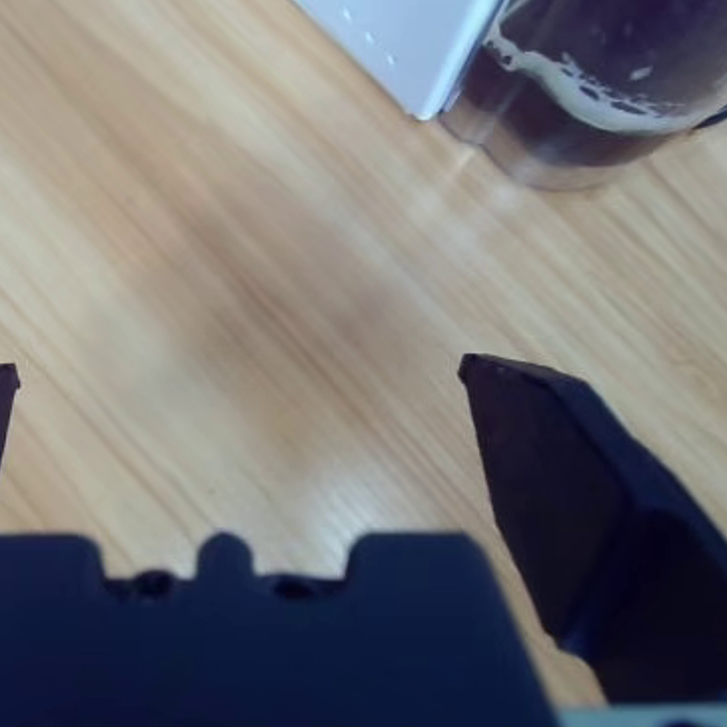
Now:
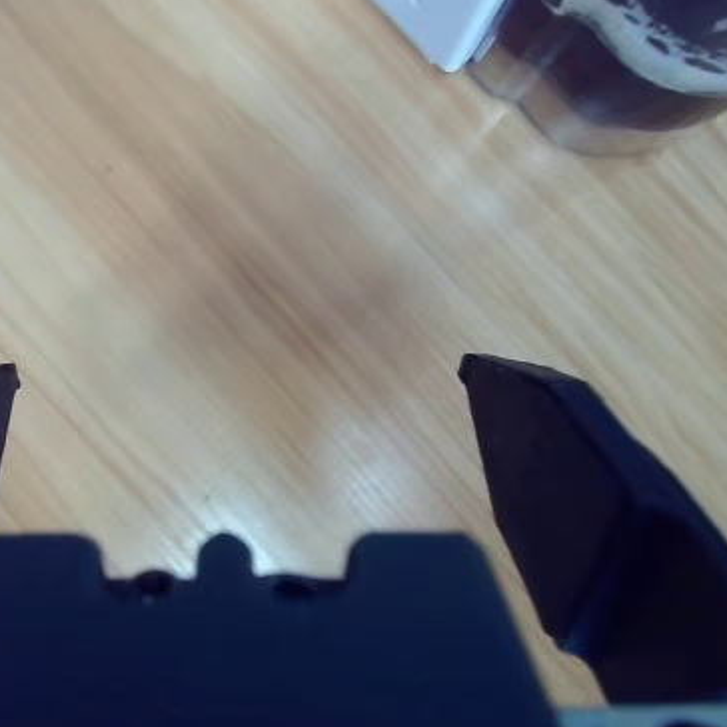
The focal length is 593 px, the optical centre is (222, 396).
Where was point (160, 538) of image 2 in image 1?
[176, 536]
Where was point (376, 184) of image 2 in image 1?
[363, 214]
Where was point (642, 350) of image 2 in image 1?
[599, 358]
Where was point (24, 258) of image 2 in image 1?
[52, 276]
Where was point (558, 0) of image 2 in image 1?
[508, 59]
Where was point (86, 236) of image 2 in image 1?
[108, 257]
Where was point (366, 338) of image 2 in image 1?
[356, 347]
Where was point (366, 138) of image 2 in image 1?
[353, 175]
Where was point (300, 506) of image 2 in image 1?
[298, 499]
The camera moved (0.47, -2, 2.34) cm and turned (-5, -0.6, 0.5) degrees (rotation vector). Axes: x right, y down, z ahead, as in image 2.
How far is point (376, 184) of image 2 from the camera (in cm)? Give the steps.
Match in image 1: (363, 214)
Lens distortion: small
With the camera's turn undone = (363, 214) rotated by (5, 0.6, -0.5) degrees = (372, 154)
Disparity in y = 154 - 184 = -30 px
Pixels from centre = 154 - 396 = -242 px
Depth = (focal length · move down - pixels from centre · move ahead) / disparity = (593 · (-2) - (-242) · 2.34) / (-30) = (-1186 - (-566.28)) / (-30) = -619.72 / (-30) = 20.7 cm
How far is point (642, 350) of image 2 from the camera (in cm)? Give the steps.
Match in image 1: (599, 358)
Lens distortion: small
With the camera's turn undone = (599, 358) rotated by (5, 0.6, -0.5) degrees = (611, 302)
Disparity in y = 302 - 350 = -48 px
Pixels from centre = 302 - 396 = -94 px
Depth = (focal length · move down - pixels from centre · move ahead) / disparity = (593 · (-2) - (-94) · 2.34) / (-48) = (-1186 - (-219.96)) / (-48) = -966.04 / (-48) = 20.1 cm
